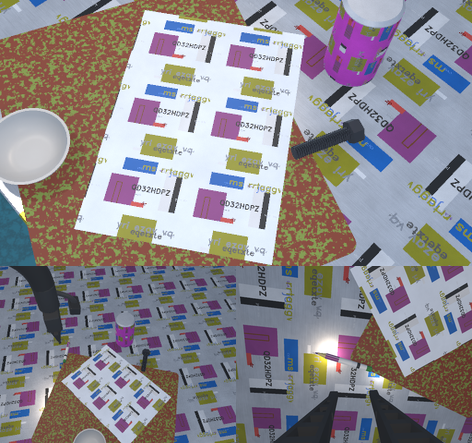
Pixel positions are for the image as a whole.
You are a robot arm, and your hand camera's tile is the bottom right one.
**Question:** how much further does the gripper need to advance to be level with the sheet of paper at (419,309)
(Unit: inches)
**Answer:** approx. 3.7in

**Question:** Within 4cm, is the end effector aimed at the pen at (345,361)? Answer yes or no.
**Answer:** yes

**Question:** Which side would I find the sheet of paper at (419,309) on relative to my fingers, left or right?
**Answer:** right

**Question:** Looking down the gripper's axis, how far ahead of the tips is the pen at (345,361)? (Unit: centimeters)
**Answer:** approx. 8.1cm

